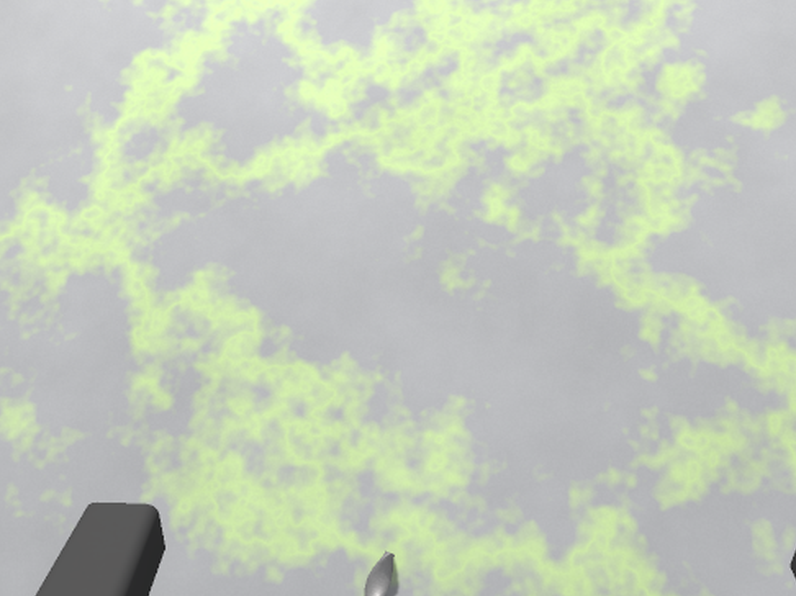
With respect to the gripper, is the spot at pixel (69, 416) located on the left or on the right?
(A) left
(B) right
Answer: (A) left
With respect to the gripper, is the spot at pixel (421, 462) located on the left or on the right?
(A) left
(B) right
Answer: (A) left
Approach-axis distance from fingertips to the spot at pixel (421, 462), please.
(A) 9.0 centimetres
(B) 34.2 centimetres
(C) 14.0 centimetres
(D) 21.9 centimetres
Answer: (C) 14.0 centimetres
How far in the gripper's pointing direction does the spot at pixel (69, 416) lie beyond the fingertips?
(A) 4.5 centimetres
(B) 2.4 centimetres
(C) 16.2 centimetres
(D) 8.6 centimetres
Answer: (C) 16.2 centimetres
